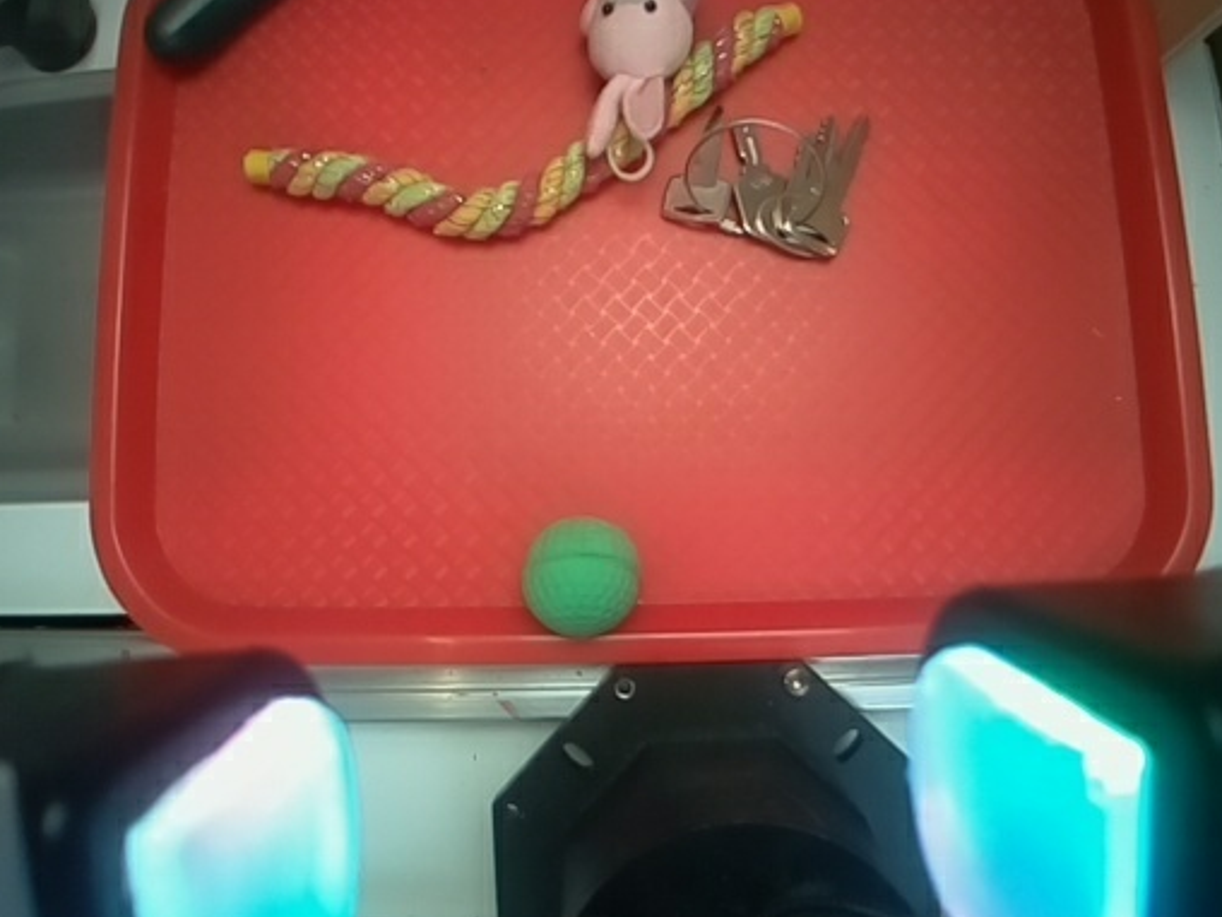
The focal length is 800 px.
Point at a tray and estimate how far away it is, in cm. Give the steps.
Pixel: (963, 436)
Endpoints: (104, 270), (1187, 270)
Size in the image = 1187 - 104 = 1083 px
Physical size ≈ 40.5 cm
Distance from the camera = focal length · physical size / size in the image = 800 · 40.5 / 1083 = 29.9 cm
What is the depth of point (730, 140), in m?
0.30
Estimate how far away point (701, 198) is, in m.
0.29
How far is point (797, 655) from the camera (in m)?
0.27
